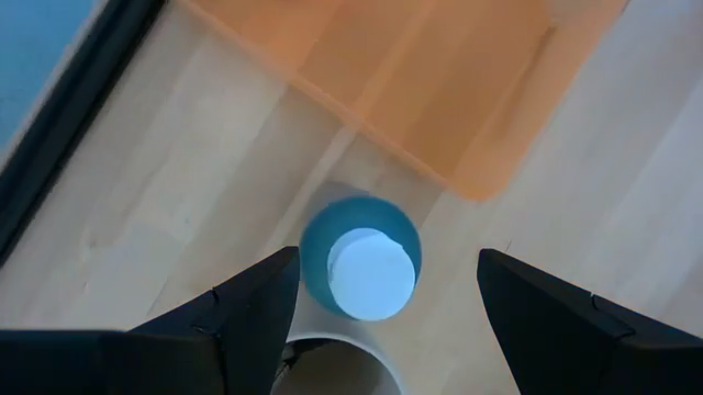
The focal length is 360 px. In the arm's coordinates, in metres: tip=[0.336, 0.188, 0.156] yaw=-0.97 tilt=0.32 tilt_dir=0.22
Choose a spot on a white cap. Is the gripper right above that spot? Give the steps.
White cap: pixel (369, 263)
Where the gripper would land: (386, 261)
Offset right in the picture ≈ -0.005 m
Offset up in the picture ≈ 0.000 m
Picture right, in the arm's axes = (cos(yaw), sin(yaw)) = (cos(-0.97), sin(-0.97)) = (0.565, -0.825)
Picture up, in the arm's axes = (-sin(yaw), cos(yaw)) = (0.825, 0.565)
Move = offset right * picture right + offset up * picture up = -0.005 * (0.565, -0.825) + 0.000 * (0.825, 0.565) = (-0.003, 0.004) m
Goal = tip + move = (0.336, 0.188) + (-0.003, 0.004) = (0.333, 0.192) m
Length of the move = sqrt((-0.003)^2 + 0.004^2) = 0.005 m
Lined up (within 0.02 m)? 0.005 < 0.02, so yes
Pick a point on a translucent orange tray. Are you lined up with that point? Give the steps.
Translucent orange tray: pixel (445, 72)
Where the gripper would land: (386, 261)
Offset right in the picture ≈ 0.078 m
Offset up in the picture ≈ 0.109 m
Picture right, in the arm's axes = (cos(yaw), sin(yaw)) = (cos(-0.97), sin(-0.97)) = (0.565, -0.825)
Picture up, in the arm's axes = (-sin(yaw), cos(yaw)) = (0.825, 0.565)
Move = offset right * picture right + offset up * picture up = 0.078 * (0.565, -0.825) + 0.109 * (0.825, 0.565) = (0.134, -0.003) m
Goal = tip + move = (0.336, 0.188) + (0.134, -0.003) = (0.470, 0.185) m
Length of the move = sqrt(0.134^2 + (-0.003)^2) = 0.134 m
Lined up (within 0.02 m)? 0.134 >= 0.02, so no
